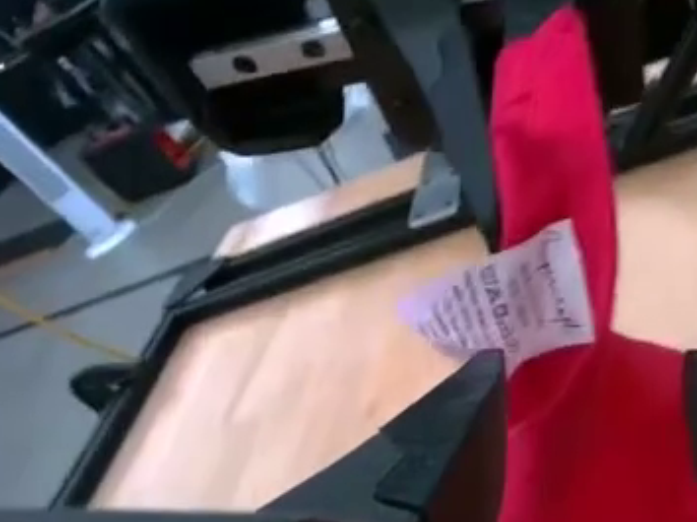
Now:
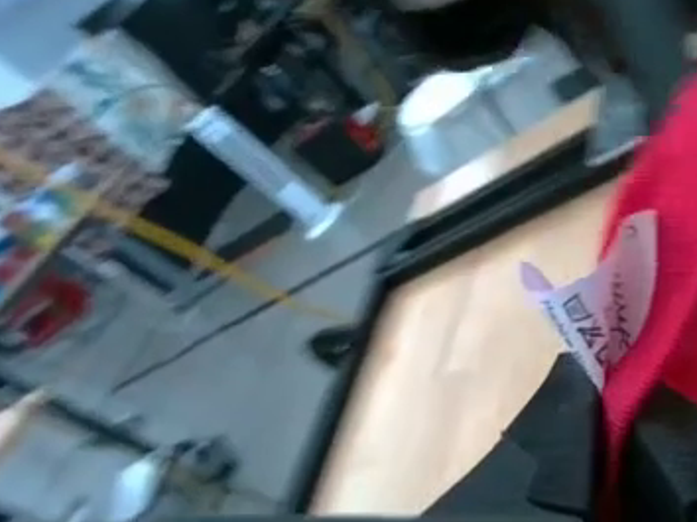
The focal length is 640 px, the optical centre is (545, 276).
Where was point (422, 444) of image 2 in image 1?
[200, 494]
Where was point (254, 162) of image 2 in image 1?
[27, 161]
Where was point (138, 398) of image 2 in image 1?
out of view
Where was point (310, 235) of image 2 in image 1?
[90, 252]
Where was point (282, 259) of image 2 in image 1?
[49, 275]
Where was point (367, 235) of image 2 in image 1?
[162, 261]
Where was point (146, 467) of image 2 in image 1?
out of view
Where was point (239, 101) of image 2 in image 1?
[15, 90]
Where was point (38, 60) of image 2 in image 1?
out of view
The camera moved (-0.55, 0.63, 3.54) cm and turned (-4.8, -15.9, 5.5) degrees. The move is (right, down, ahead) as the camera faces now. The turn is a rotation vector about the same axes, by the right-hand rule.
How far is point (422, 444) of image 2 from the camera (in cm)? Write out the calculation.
In image 1: (200, 494)
Lens distortion: small
Corrected for the turn = (200, 494) rotated by (4.8, 15.9, -5.5) degrees = (426, 438)
Parallax in y = 438 - 444 = -6 px, too small to triangulate
Depth by eye ≈ 51.5 cm
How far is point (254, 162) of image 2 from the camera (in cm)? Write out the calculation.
In image 1: (27, 161)
Lens distortion: too large to triangulate
Depth by eye ≈ 378.6 cm
